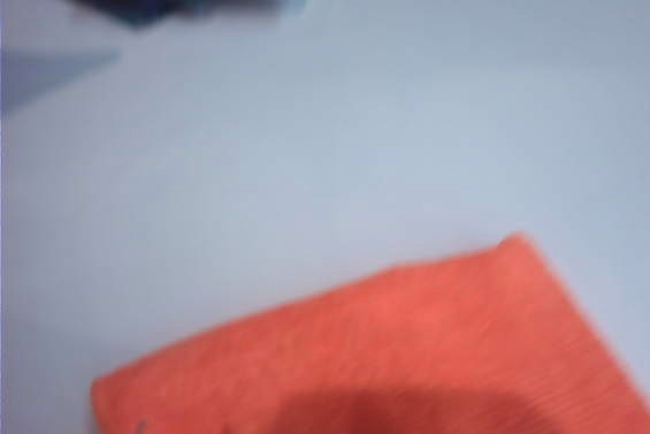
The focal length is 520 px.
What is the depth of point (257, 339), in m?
0.158
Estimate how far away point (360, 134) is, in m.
0.238
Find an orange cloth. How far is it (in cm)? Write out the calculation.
Pixel: (364, 403)
Opposite edges: (97, 380), (627, 380)
Size in the image = 627 - 97 = 530 px
True size ~ 15.4 cm
Distance from the camera = focal length * true size / size in the image = 520 * 15.4 / 530 = 15.1 cm
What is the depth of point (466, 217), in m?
0.206
